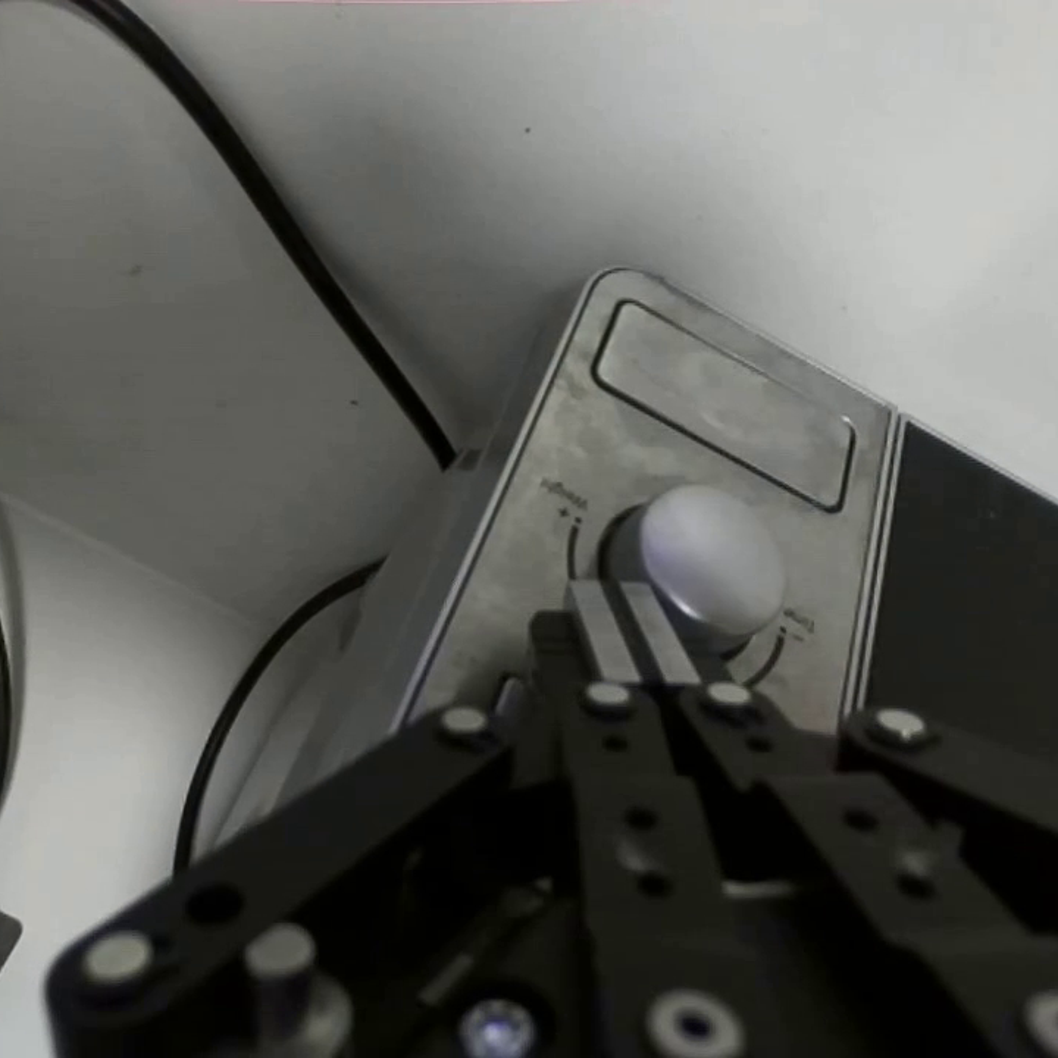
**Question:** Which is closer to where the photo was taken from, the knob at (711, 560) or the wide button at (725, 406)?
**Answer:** The knob

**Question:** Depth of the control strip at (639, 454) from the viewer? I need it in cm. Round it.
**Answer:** 20 cm

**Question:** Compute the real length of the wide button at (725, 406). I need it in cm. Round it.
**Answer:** 6 cm

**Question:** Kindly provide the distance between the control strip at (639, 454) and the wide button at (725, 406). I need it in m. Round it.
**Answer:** 0.03 m

